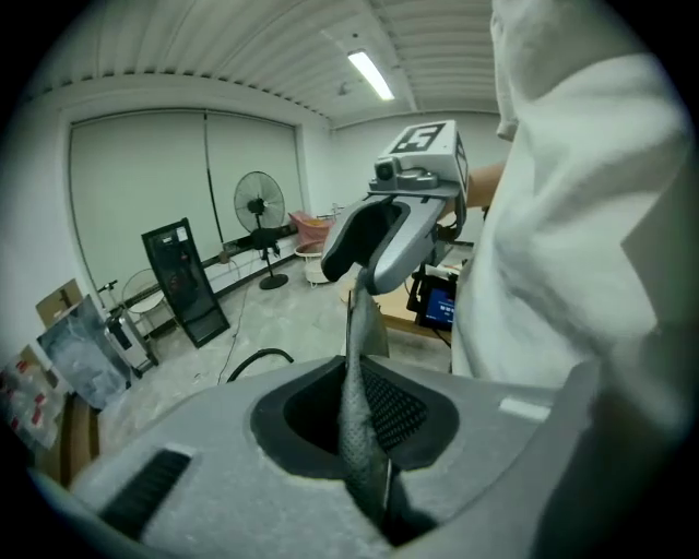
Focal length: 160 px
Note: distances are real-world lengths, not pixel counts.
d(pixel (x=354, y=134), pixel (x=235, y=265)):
373 centimetres
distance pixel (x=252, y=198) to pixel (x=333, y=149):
289 centimetres
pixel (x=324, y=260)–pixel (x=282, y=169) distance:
350 centimetres
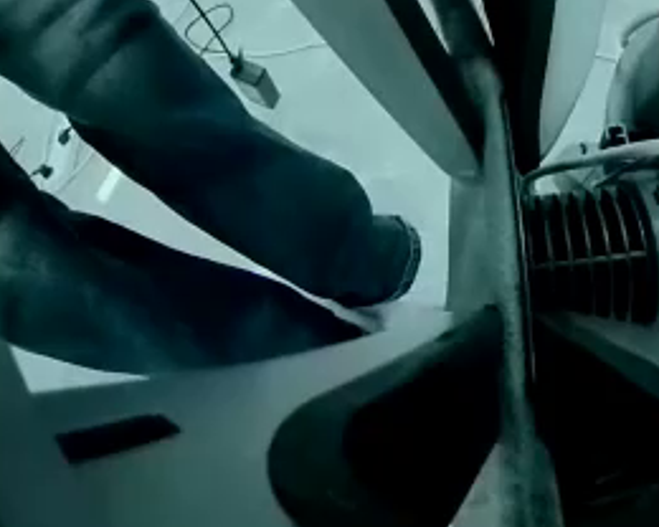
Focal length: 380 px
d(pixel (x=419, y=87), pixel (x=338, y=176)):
33 centimetres
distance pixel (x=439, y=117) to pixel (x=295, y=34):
92 centimetres
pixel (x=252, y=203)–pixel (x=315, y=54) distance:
58 centimetres
